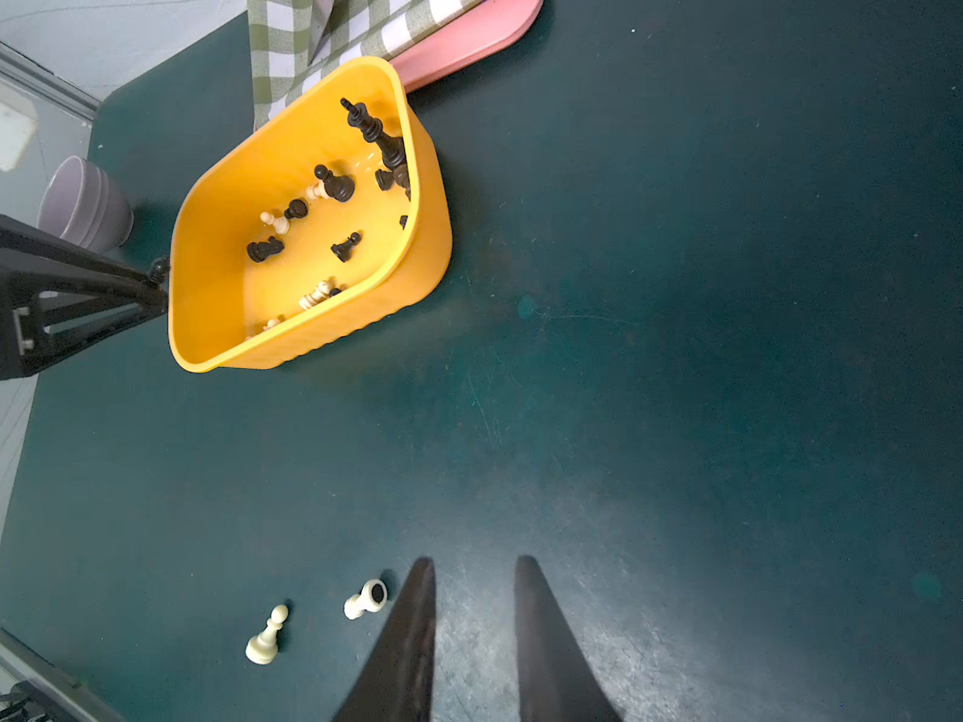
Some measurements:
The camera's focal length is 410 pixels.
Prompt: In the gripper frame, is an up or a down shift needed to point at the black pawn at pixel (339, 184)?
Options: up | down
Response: up

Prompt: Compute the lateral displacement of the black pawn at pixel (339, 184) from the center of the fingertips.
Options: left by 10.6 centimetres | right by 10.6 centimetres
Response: left by 10.6 centimetres

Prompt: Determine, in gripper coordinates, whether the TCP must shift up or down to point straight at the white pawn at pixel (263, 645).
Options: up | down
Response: down

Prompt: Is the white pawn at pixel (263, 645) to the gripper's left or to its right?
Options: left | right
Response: left

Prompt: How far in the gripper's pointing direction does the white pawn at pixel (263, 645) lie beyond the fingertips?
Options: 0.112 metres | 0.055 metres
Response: 0.112 metres

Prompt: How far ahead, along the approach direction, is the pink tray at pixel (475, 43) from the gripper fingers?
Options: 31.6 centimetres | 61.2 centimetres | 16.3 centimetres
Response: 31.6 centimetres

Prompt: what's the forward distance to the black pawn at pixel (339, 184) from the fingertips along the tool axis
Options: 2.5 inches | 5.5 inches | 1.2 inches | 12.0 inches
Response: 12.0 inches

